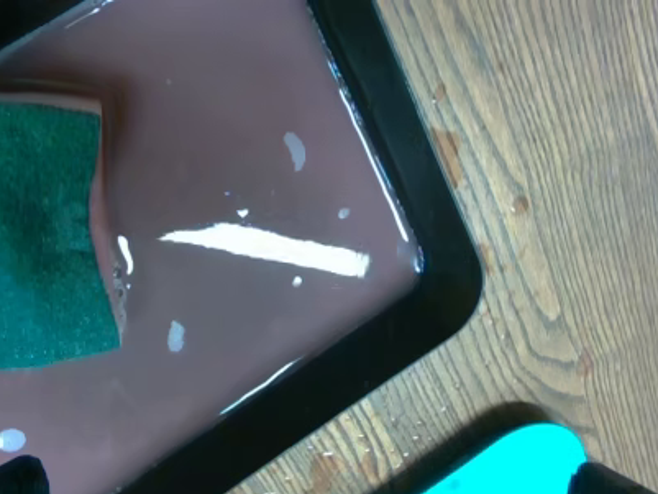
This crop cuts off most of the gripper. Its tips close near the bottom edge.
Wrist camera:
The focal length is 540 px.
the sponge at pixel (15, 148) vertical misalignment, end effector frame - 1.6 in up
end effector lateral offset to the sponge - 3.6 in left
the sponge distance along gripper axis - 3.9 in
